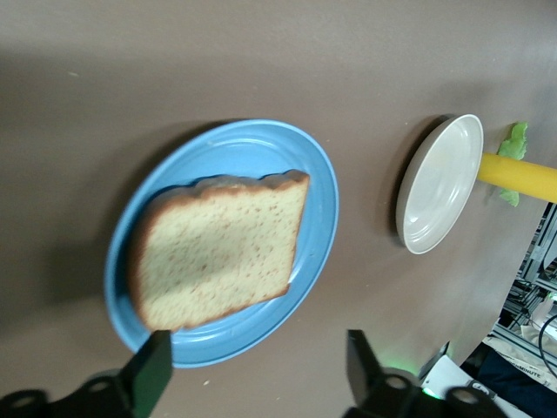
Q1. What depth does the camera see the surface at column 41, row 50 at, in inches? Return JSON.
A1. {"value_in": 6.0}

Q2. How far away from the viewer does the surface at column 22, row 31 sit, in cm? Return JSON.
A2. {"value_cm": 14.7}

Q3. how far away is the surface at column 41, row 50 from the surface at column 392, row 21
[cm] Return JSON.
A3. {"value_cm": 27.3}

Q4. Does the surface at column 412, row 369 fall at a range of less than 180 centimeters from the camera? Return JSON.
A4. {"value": true}

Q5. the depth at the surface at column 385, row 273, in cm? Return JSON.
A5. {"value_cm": 48.7}

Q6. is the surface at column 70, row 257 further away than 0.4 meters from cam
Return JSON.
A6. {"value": false}

